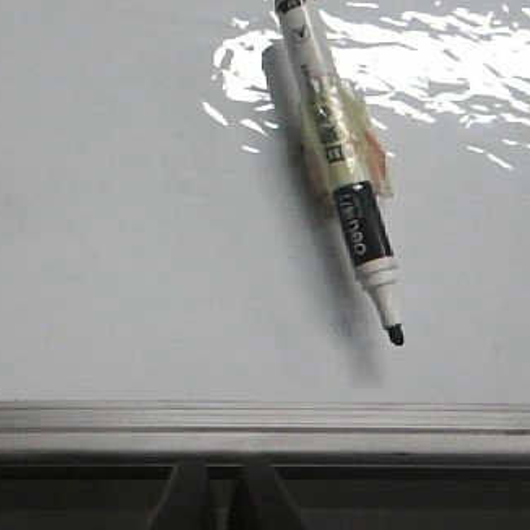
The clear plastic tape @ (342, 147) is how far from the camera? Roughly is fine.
Roughly 28cm
